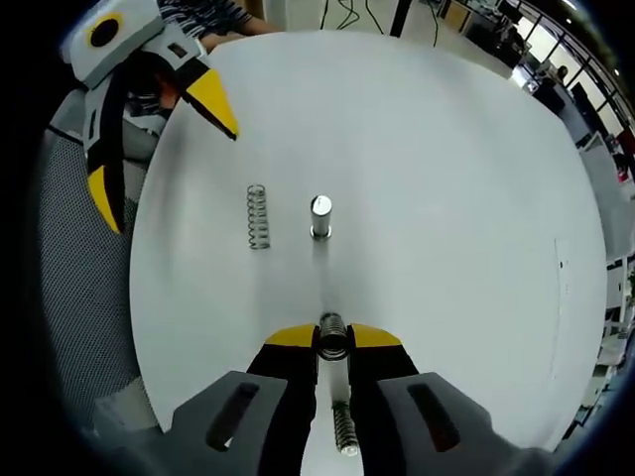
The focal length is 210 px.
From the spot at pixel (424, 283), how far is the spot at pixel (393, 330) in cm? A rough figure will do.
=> From the spot at pixel (424, 283) to the spot at pixel (393, 330) it is 5 cm.
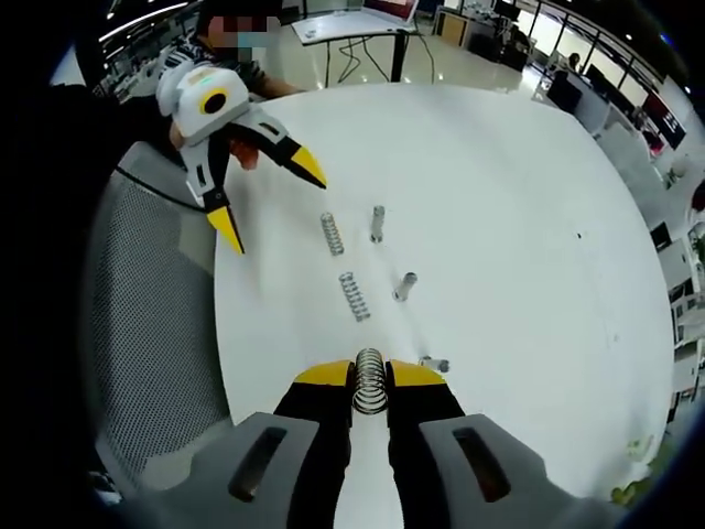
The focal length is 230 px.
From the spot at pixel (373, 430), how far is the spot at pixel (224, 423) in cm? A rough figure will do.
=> From the spot at pixel (373, 430) to the spot at pixel (224, 423) it is 18 cm.
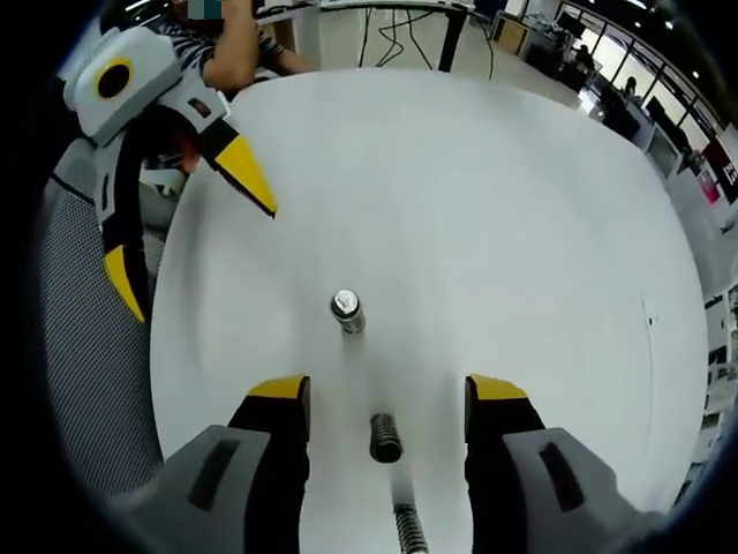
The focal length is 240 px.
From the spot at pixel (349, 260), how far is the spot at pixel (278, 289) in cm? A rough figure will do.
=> From the spot at pixel (349, 260) to the spot at pixel (278, 289) it is 6 cm.
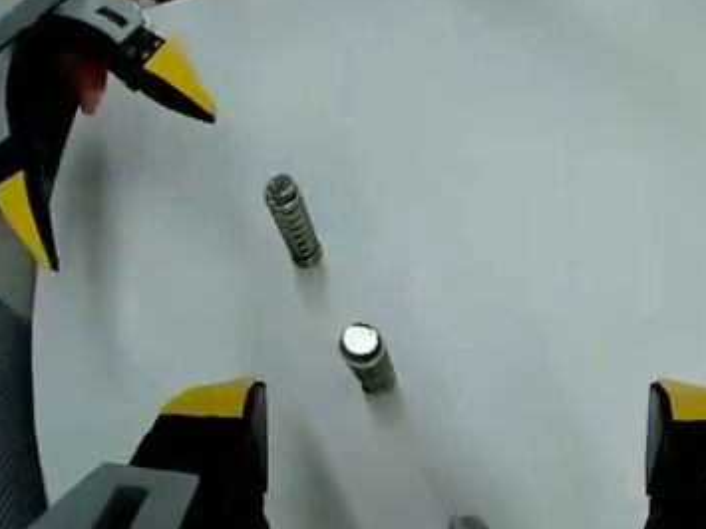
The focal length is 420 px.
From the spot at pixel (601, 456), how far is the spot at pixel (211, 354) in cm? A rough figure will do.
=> From the spot at pixel (601, 456) to the spot at pixel (211, 354) it is 19 cm.
